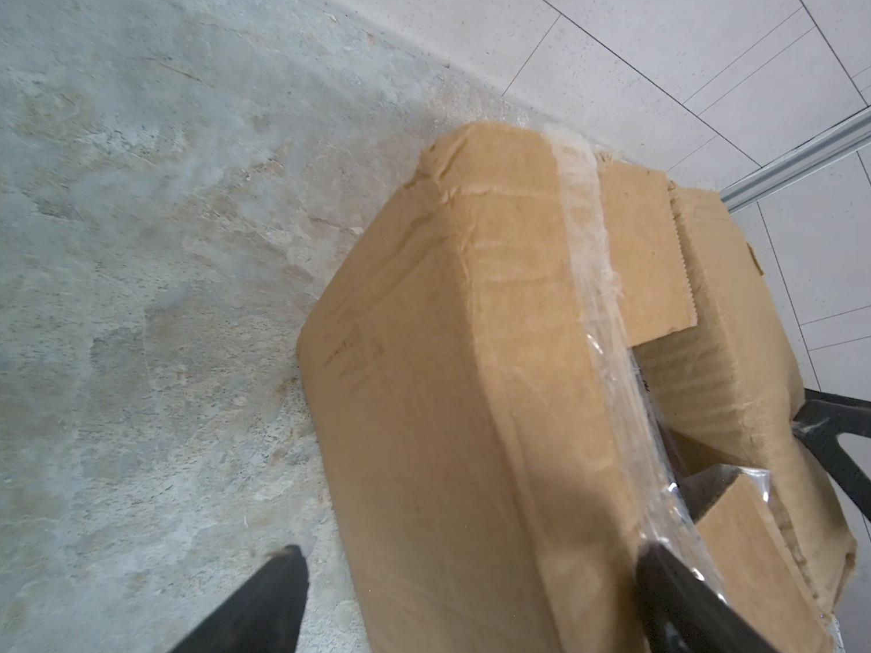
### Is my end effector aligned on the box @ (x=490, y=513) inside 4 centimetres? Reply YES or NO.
YES

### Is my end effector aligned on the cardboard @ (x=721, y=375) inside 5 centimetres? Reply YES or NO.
NO

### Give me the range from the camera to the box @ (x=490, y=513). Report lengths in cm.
Around 8.9 centimetres.

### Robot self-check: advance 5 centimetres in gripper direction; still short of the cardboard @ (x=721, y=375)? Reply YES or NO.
YES

